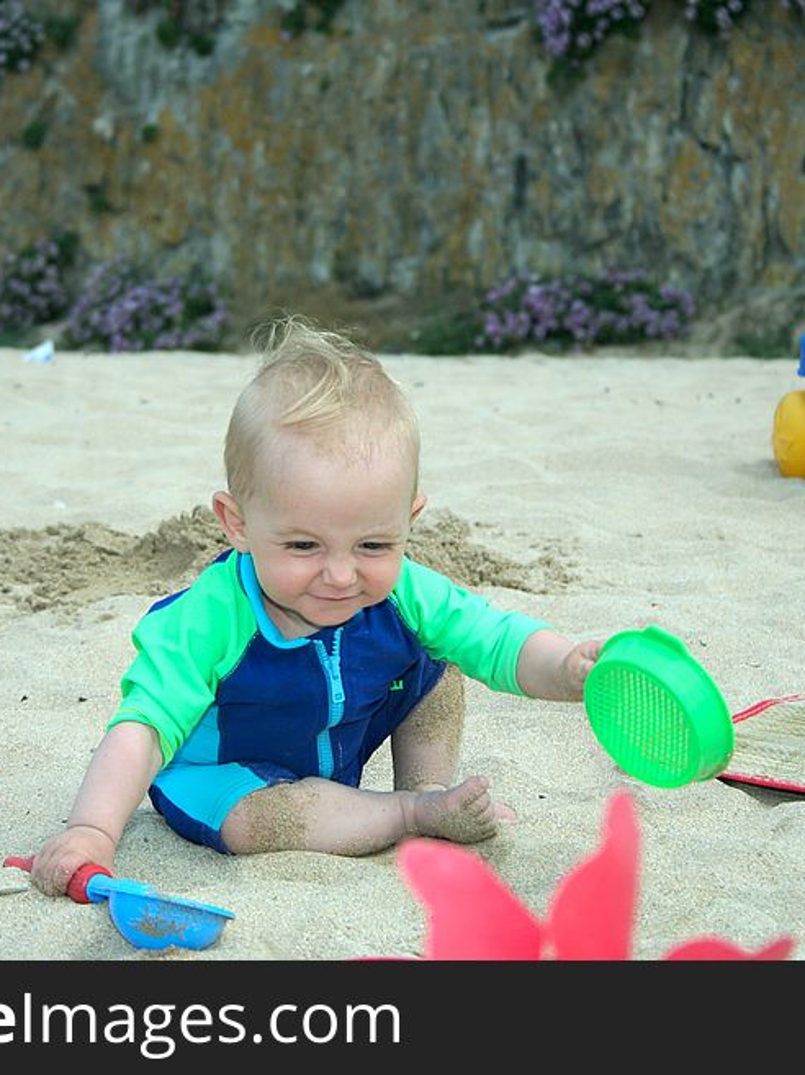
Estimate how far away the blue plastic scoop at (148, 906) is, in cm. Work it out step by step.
Edge pixels: (69, 886), (221, 937)
True span ≈ 18.3 cm
Span in pixels = sqrt((221 - 69)^2 + (937 - 886)^2) = 160 px
Focal length ≈ 1670 px
Distance = focal length * true span / span in pixels = 1670 * 18.3 / 160 = 191.0 cm
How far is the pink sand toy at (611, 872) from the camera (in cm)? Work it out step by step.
Edge pixels: (425, 939), (794, 942)
True span ≈ 25.7 cm
Span in pixels = sqrt((794 - 425)^2 + (942 - 939)^2) = 369 px
Distance = focal length * true span / span in pixels = 1670 * 25.7 / 369 = 116.3 cm
